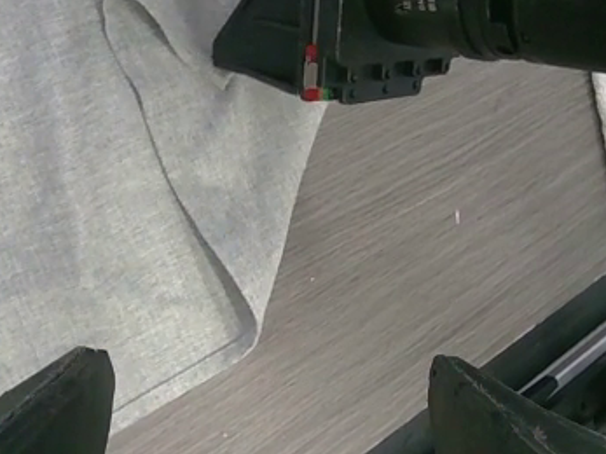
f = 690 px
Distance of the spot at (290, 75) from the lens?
It's roughly 290 millimeters from the lens.

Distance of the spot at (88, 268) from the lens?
It's roughly 305 millimeters from the lens.

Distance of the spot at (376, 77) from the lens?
It's roughly 264 millimeters from the lens.

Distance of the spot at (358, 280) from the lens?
It's roughly 385 millimeters from the lens.

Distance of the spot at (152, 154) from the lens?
It's roughly 322 millimeters from the lens.

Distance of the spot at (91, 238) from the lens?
It's roughly 306 millimeters from the lens.

